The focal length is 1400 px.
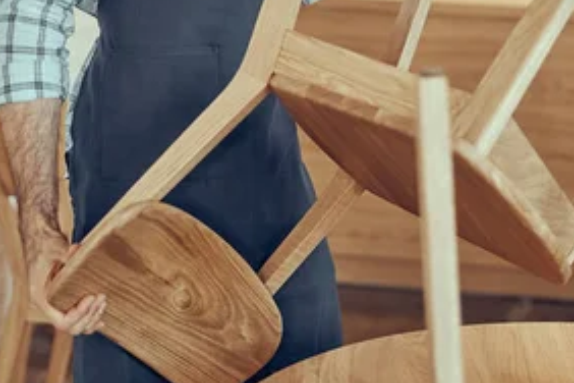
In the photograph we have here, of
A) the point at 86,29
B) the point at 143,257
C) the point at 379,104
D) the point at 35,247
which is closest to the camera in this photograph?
the point at 379,104

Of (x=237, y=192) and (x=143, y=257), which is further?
(x=237, y=192)

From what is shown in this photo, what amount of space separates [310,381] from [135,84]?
469mm

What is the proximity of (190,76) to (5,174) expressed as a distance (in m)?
1.38

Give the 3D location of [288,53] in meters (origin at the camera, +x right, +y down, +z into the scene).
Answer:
(0.00, -0.13, 1.29)

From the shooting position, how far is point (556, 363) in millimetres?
1547

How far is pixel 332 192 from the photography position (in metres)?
1.59

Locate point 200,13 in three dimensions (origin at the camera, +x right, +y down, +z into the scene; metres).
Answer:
(-0.11, -0.22, 1.76)

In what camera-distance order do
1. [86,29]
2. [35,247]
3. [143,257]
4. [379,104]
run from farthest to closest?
[86,29], [35,247], [143,257], [379,104]

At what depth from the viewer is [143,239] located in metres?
1.37

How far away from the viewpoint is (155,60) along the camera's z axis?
5.73 feet

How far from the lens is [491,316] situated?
4.20 m

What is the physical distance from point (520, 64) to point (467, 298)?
3.42 meters

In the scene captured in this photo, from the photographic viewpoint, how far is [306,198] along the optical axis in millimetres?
1874

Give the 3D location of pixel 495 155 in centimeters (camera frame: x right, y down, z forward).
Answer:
(19, -3, 128)

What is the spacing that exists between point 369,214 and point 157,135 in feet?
8.83

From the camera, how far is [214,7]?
69.3 inches

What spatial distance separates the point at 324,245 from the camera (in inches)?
74.9

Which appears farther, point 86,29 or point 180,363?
point 86,29

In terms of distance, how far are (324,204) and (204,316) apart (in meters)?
0.22

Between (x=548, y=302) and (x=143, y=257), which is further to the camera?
(x=548, y=302)

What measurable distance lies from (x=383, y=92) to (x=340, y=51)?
86mm

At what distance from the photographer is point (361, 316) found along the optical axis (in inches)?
165
